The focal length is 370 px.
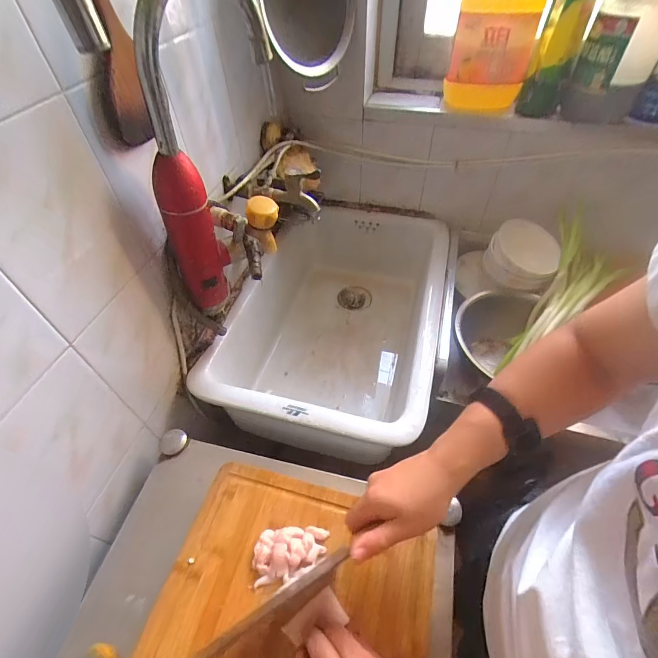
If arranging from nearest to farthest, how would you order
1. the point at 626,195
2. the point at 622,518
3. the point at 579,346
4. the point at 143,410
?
the point at 622,518 < the point at 579,346 < the point at 143,410 < the point at 626,195

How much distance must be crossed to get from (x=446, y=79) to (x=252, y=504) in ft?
2.605

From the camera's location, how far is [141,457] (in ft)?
1.831

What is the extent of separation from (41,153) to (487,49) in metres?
0.756

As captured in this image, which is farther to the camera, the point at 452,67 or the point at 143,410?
the point at 452,67

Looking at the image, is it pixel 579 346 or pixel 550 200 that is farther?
pixel 550 200

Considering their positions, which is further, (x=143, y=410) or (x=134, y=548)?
(x=143, y=410)

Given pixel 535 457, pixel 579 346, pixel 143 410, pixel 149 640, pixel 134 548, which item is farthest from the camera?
pixel 535 457

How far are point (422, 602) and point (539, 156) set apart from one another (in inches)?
31.28

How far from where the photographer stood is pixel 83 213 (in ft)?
1.267

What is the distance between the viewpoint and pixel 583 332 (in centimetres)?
35.4

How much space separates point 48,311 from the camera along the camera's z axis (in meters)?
0.373

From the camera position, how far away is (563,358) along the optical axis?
0.364 m

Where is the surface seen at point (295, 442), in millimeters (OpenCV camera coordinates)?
(-64, 217, 701)

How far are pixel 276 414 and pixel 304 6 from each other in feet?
2.120

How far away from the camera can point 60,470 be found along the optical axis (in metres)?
0.422

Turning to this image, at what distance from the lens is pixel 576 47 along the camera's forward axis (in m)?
0.687

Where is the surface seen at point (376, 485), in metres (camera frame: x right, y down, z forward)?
(0.049, 0.160, 0.372)

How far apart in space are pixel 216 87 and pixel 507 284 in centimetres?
63.7

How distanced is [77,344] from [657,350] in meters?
0.584

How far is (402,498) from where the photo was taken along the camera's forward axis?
1.165 feet

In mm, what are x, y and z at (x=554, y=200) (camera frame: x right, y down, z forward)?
(476, -271, 772)

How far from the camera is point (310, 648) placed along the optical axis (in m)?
0.341
